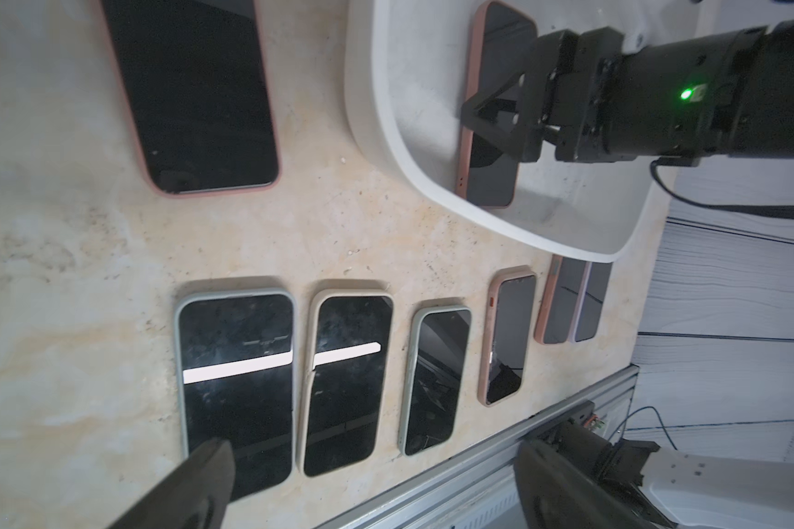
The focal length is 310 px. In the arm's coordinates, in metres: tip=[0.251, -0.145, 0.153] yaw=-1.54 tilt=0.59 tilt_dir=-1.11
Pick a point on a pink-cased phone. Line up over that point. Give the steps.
Pink-cased phone: pixel (194, 89)
Going straight down, the gripper lands at: (260, 312)
Offset right in the image ≈ -0.024 m
Offset up in the image ≈ 0.122 m
Image right, in the arm's axes = (cos(yaw), sin(yaw)) = (cos(-1.54), sin(-1.54)) = (0.031, -1.000)
Image up, in the arm's axes = (-sin(yaw), cos(yaw)) = (1.000, 0.031)
Move = offset right × image right + offset up × image up = -0.024 × (0.031, -1.000) + 0.122 × (1.000, 0.031) = (0.121, 0.028) m
New position = tip + move = (0.251, -0.145) + (0.121, 0.028) = (0.372, -0.117) m
Distance to move = √(0.121² + 0.028²) = 0.124 m
Already lined up (within 0.02 m)? 0.124 ≥ 0.02, so no
